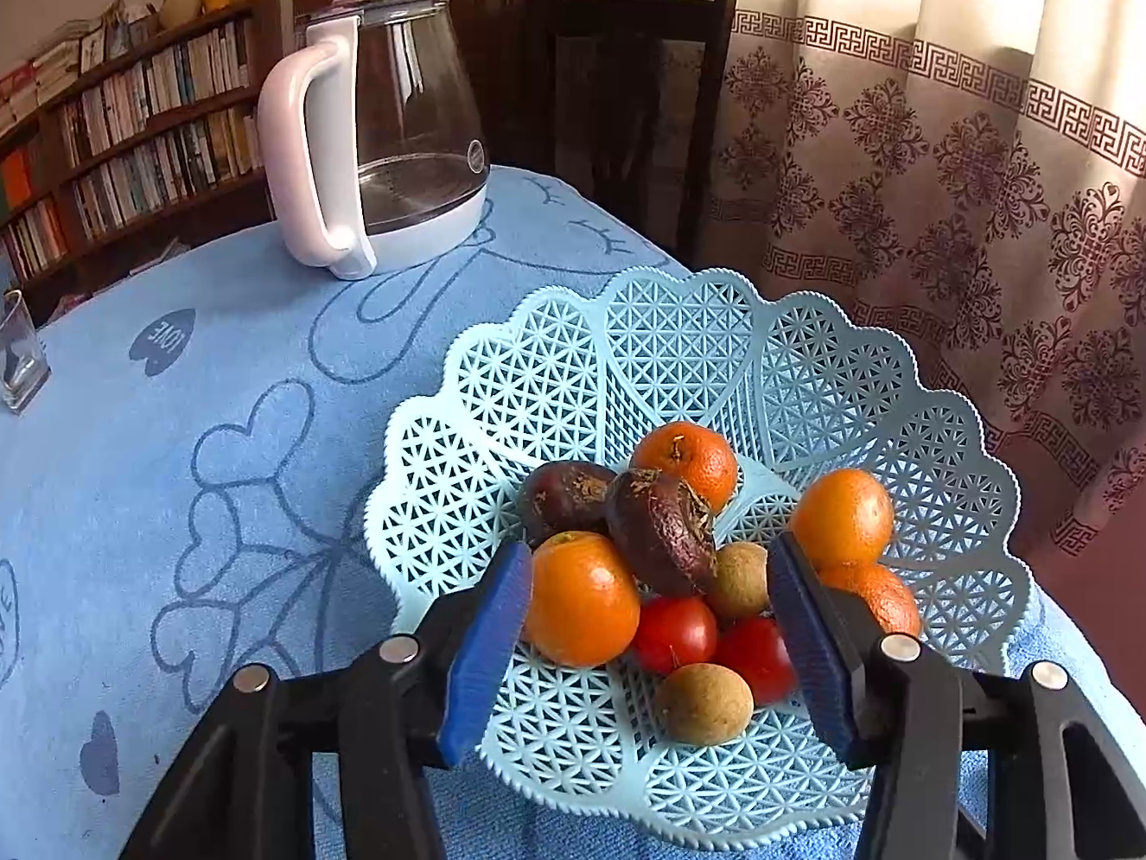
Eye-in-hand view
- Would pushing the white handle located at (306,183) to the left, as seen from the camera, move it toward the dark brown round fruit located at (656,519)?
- No.
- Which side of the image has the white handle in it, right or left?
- Left.
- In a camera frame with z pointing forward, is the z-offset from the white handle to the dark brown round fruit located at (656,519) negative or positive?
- Negative.
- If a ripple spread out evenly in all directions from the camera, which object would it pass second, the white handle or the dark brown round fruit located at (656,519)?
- The white handle.
